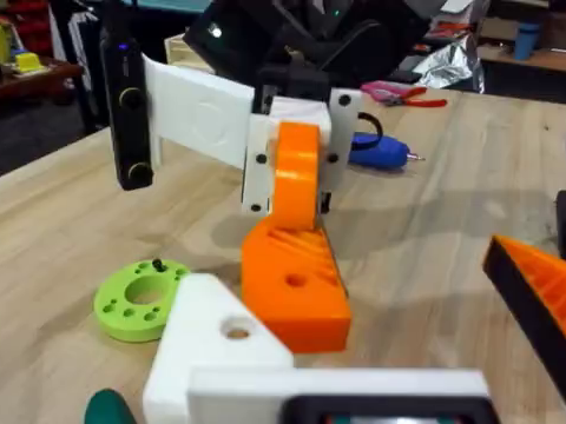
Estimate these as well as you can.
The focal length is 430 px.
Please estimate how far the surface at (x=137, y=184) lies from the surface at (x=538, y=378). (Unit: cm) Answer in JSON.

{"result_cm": 35.6}

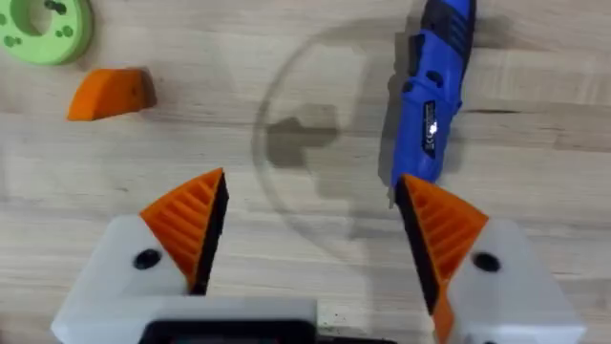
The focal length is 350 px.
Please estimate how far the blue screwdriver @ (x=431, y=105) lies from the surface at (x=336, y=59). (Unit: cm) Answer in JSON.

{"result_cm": 9.9}

